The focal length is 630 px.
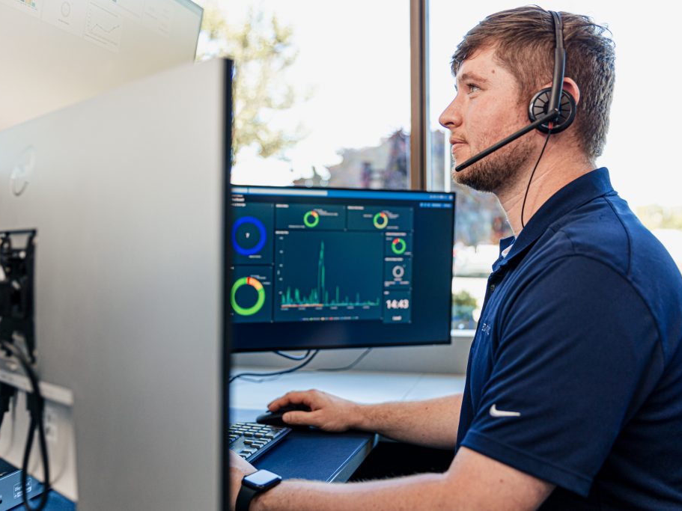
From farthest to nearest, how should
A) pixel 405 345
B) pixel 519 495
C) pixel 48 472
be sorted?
pixel 405 345 > pixel 519 495 > pixel 48 472

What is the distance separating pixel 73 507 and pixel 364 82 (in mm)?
1914

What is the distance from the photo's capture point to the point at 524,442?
75 centimetres

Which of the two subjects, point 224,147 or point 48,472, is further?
point 48,472

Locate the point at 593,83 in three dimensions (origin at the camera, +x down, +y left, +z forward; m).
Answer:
(-0.31, -0.46, 1.17)

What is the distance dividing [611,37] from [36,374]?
1148 millimetres

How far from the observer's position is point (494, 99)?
3.86ft

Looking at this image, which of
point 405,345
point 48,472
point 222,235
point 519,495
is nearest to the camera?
point 222,235

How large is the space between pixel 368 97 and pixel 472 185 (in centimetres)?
105

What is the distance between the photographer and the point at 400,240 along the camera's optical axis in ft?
5.15

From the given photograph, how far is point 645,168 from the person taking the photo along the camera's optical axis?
1873 millimetres

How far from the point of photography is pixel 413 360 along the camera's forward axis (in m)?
1.91

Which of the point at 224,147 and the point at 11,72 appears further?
the point at 11,72

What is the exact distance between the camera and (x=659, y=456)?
0.84m

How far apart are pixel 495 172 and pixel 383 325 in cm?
54

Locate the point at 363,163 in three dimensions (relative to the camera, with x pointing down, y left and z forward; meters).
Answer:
(-0.33, -0.08, 2.25)

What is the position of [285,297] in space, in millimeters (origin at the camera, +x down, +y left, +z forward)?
(98, 130, 1476)

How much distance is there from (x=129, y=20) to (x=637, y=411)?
3.93 feet

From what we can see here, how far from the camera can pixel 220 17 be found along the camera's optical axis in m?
2.62

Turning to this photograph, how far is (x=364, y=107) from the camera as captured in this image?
7.30 ft

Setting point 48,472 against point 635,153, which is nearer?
point 48,472

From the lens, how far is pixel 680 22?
1878 millimetres

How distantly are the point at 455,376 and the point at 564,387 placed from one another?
44.2 inches
